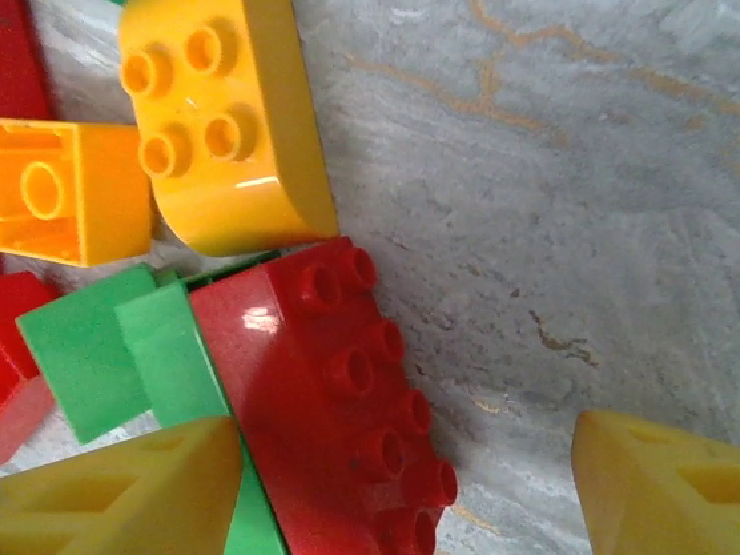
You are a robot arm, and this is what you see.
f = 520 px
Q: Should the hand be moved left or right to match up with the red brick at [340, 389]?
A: The answer is left.
